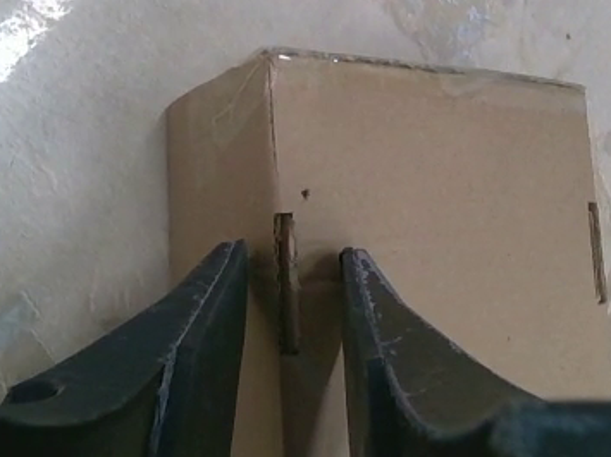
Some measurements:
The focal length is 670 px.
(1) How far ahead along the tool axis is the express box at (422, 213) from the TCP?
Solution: Estimated 1.6 cm.
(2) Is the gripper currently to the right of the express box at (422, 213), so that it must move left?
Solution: nope
